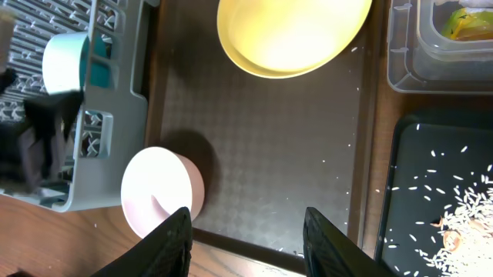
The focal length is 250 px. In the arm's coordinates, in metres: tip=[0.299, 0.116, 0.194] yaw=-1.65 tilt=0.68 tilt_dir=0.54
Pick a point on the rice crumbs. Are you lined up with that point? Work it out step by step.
Rice crumbs: pixel (462, 223)
Where the gripper would land if lowered straight down: (321, 187)
Gap right in the image ≈ 0.121 m
Gap up in the image ≈ -0.026 m
Image right, in the arm's axes = (cos(yaw), sin(yaw)) = (cos(-1.65), sin(-1.65)) = (-0.079, -0.997)
Image up, in the arm's axes = (-sin(yaw), cos(yaw)) = (0.997, -0.079)
Move = gap right × image right + gap up × image up = 0.121 × (-0.079, -0.997) + (-0.026) × (0.997, -0.079) = (-0.035, -0.119) m
New position = tip + move = (0.299, 0.116) + (-0.035, -0.119) = (0.264, -0.003) m
Distance to move = √((-0.035)² + (-0.119)²) = 0.124 m
Lined up (within 0.02 m)? 0.124 ≥ 0.02, so no
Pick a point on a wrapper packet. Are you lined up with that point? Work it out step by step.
Wrapper packet: pixel (466, 18)
Where the gripper would land if lowered straight down: (321, 187)
Gap right in the image ≈ 0.127 m
Gap up in the image ≈ 0.151 m
Image right, in the arm's axes = (cos(yaw), sin(yaw)) = (cos(-1.65), sin(-1.65)) = (-0.079, -0.997)
Image up, in the arm's axes = (-sin(yaw), cos(yaw)) = (0.997, -0.079)
Move = gap right × image right + gap up × image up = 0.127 × (-0.079, -0.997) + 0.151 × (0.997, -0.079) = (0.141, -0.139) m
New position = tip + move = (0.299, 0.116) + (0.141, -0.139) = (0.440, -0.023) m
Distance to move = √(0.141² + (-0.139)²) = 0.198 m
Lined up (within 0.02 m)? 0.198 ≥ 0.02, so no
